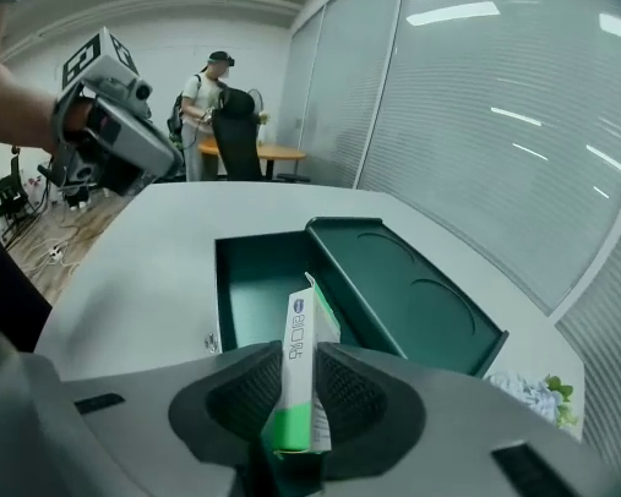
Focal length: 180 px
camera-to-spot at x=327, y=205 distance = 55.6 cm
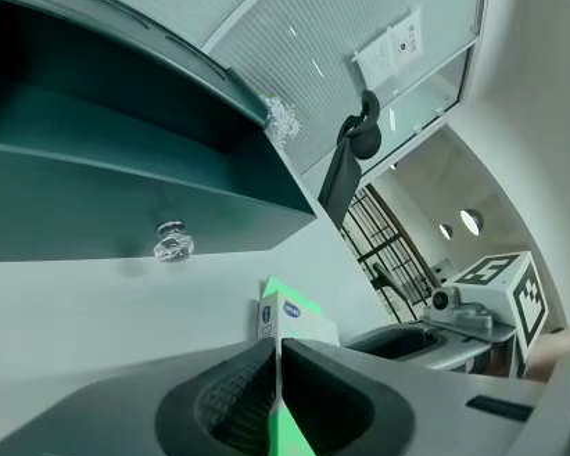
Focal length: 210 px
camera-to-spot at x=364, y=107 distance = 61.3 cm
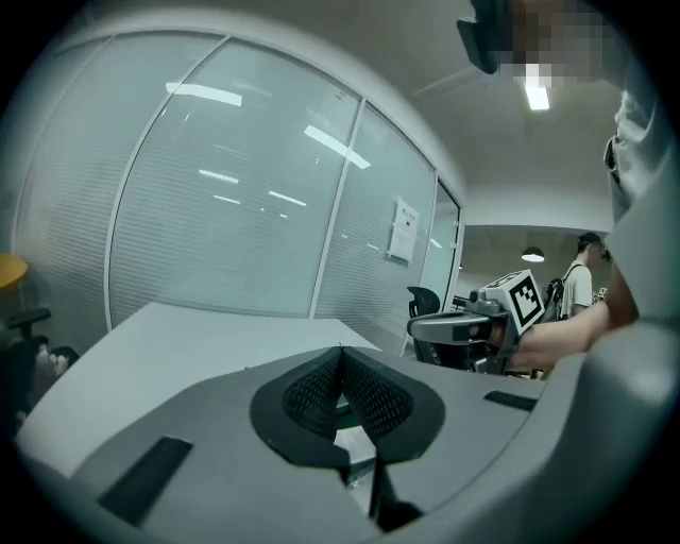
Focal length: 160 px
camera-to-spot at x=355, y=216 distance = 102.3 cm
